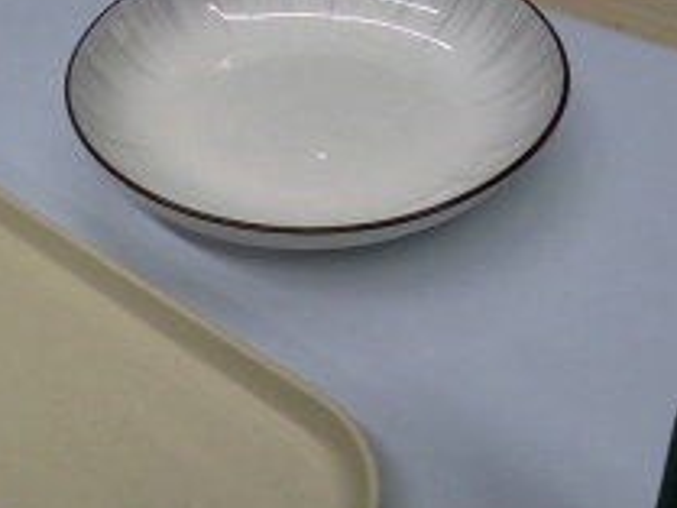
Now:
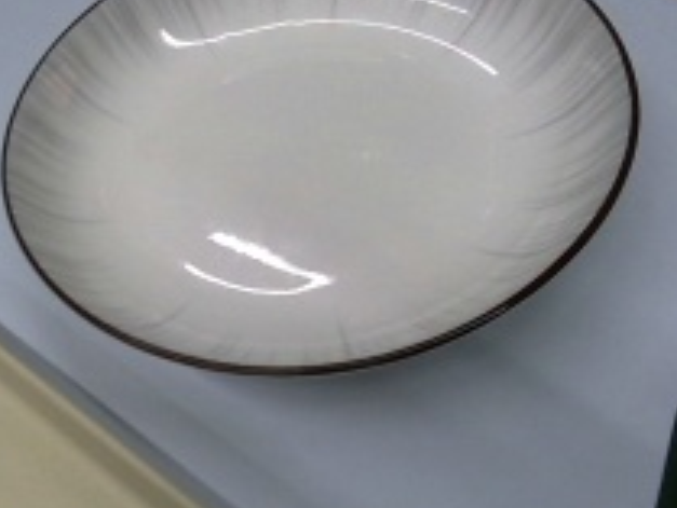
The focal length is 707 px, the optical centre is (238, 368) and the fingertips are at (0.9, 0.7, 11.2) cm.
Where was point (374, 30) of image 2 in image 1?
[362, 26]
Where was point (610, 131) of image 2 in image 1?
[546, 94]
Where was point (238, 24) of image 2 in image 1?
[254, 11]
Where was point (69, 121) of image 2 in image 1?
[113, 70]
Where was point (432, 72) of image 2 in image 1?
[406, 61]
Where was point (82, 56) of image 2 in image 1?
[126, 22]
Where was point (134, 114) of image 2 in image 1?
[164, 74]
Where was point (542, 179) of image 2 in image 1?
[495, 134]
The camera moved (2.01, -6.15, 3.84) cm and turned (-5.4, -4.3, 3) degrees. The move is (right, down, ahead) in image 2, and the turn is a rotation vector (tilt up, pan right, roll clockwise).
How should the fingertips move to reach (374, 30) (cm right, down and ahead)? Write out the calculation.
Match in image 1: (362, 26)
Lens distortion: small
Corrected for the turn = (362, 26) rotated by (5.4, 4.3, -3) degrees = (404, -75)
Disparity in y = -75 - 30 = -105 px
Pixels from centre = -75 - 368 = -443 px
Depth = (focal length * move down - pixels from centre * move ahead) / disparity = (707 * (-6.15) - (-443) * 3.84) / (-105) = (-4348.05 - (-1701.12)) / (-105) = -2646.93 / (-105) = 25.2 cm
Right of the camera = (x - centre x) * depth / focal length = (374 - 238) * 25.2 / 707 = 4.8 cm
Down from the camera = (y - centre y) * depth / focal length = (30 - 368) * 25.2 / 707 = -12.0 cm
Offset = (right, down, depth) - fingertips = (4.8, -12.0, 25.2) - (0.9, 0.7, 11.2) = (3.9, -12.7, 14.0) cm
Between the fingers? no
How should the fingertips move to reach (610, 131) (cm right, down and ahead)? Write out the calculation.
Match in image 1: (546, 94)
Lens distortion: small
Corrected for the turn = (546, 94) rotated by (5.4, 4.3, -3) degrees = (609, -17)
Disparity in y = -17 - 131 = -148 px
Pixels from centre = -17 - 368 = -385 px
Depth = (focal length * move down - pixels from centre * move ahead) / disparity = (707 * (-6.15) - (-385) * 3.84) / (-148) = (-4348.05 - (-1478.4)) / (-148) = -2869.65 / (-148) = 19.4 cm
Right of the camera = (x - centre x) * depth / focal length = (610 - 238) * 19.4 / 707 = 10.2 cm
Down from the camera = (y - centre y) * depth / focal length = (131 - 368) * 19.4 / 707 = -6.5 cm
Offset = (right, down, depth) - fingertips = (10.2, -6.5, 19.4) - (0.9, 0.7, 11.2) = (9.3, -7.2, 8.2) cm
Between the fingers? no
